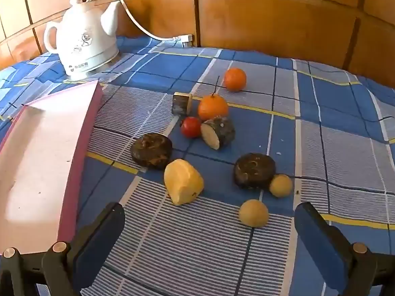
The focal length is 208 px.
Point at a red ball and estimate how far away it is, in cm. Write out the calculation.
Pixel: (190, 127)
Edge pixels: (189, 138), (191, 116)
Size in the image = sqrt((191 - 189)^2 + (138 - 116)^2) = 22 px
Physical size ≈ 2.7 cm
Distance from the camera = focal length * physical size / size in the image = 208 * 2.7 / 22 = 25.5 cm
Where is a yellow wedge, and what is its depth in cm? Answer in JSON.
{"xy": [183, 182], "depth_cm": 18.3}
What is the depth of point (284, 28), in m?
0.40
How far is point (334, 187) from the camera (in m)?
0.20
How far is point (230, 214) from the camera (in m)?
0.19
